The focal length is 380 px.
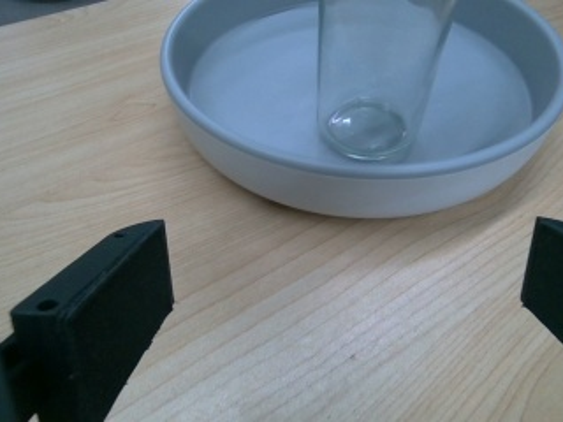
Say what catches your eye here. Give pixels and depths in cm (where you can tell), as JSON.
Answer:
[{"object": "clear glossy glass", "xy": [377, 80]}, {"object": "light wood-grain table", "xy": [64, 150], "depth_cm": 24.9}, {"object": "smooth grey matt tray", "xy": [222, 150], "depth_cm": 18.8}]

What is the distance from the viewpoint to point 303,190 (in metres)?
0.180

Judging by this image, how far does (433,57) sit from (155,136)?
0.176m

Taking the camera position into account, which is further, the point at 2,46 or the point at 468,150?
the point at 2,46

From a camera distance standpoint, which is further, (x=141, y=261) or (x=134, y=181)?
(x=134, y=181)

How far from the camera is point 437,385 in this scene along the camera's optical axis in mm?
154

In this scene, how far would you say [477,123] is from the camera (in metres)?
0.231

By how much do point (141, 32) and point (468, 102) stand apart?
0.909 feet

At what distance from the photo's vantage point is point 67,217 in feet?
0.710

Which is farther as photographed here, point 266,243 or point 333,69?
point 266,243

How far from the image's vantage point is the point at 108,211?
217 millimetres

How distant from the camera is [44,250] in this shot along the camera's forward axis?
204 mm

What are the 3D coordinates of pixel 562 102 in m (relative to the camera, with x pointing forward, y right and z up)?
(0.189, 0.146, 0.056)

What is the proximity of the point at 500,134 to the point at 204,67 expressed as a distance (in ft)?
0.661

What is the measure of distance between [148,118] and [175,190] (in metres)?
0.072

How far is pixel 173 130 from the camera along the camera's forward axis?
0.845 ft

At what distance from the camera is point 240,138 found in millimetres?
179

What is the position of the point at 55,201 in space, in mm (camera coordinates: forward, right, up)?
(224, -129, 6)
